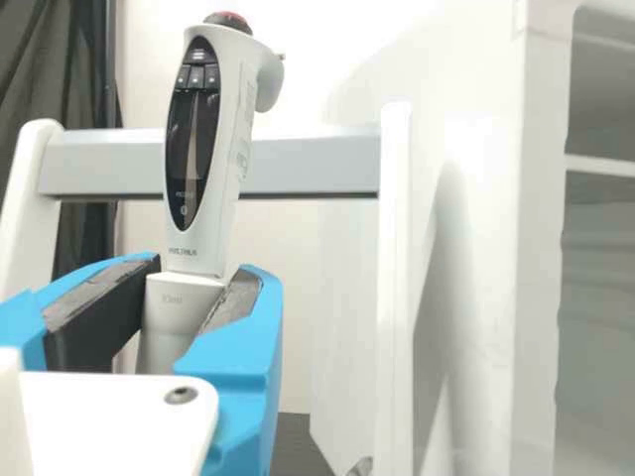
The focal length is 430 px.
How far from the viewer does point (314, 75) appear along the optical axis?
1.10 m

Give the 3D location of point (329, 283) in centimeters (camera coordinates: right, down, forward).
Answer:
(1.0, 5.4, 51.5)

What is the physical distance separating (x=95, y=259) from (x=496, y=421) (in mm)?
1192

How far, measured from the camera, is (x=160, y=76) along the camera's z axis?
1.21 meters

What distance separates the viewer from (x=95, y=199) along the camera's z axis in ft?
1.07

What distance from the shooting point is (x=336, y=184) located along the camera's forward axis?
0.28 meters

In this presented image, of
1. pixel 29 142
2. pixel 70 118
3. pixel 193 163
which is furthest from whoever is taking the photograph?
pixel 70 118

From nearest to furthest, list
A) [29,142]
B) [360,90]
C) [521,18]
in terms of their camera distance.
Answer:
[521,18], [29,142], [360,90]

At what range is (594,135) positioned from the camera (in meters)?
0.48

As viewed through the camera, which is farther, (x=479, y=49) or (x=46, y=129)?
(x=46, y=129)

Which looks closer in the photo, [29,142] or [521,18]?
[521,18]

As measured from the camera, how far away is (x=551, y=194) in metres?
0.25

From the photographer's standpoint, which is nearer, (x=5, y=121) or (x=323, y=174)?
(x=323, y=174)

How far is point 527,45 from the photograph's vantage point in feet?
0.79

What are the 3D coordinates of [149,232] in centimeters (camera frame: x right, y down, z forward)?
(-48.3, -1.5, 122.0)

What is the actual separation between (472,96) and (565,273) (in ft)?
1.21

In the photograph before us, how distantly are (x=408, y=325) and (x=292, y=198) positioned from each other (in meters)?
0.11

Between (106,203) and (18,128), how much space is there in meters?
0.27

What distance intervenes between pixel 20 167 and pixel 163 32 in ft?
3.44

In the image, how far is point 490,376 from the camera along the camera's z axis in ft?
0.84

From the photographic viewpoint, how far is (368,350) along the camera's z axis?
392mm

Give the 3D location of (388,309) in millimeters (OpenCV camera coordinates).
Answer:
(39, 42, 250)

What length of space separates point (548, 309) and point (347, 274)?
231 millimetres
